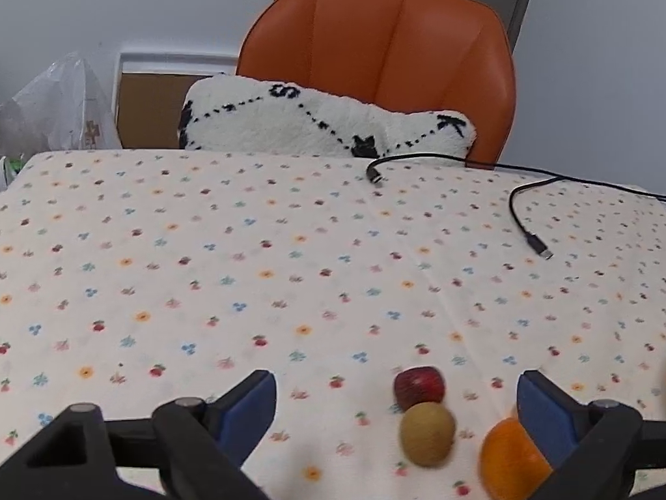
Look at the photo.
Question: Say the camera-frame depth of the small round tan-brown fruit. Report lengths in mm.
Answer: 199 millimeters.

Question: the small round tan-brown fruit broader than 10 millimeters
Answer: Yes.

